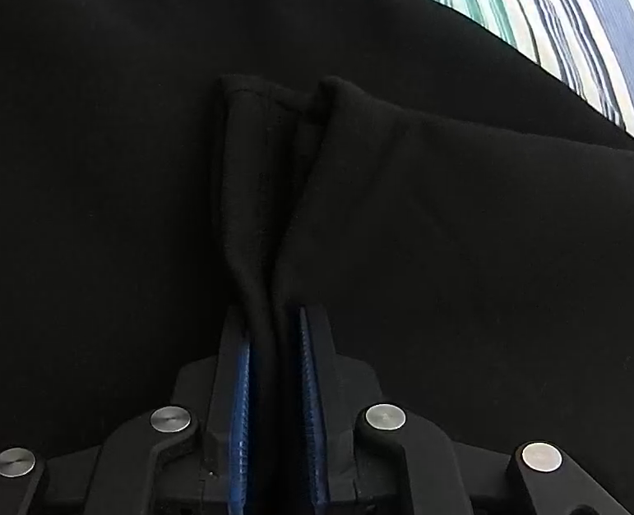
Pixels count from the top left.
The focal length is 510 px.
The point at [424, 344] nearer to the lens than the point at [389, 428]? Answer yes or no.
No

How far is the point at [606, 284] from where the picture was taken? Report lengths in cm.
About 15.0 cm

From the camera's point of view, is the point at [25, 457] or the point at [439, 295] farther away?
The point at [439, 295]

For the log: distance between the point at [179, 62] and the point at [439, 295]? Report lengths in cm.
About 9.2 cm

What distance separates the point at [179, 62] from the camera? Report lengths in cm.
About 12.5 cm

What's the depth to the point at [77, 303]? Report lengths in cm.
About 9.8 cm

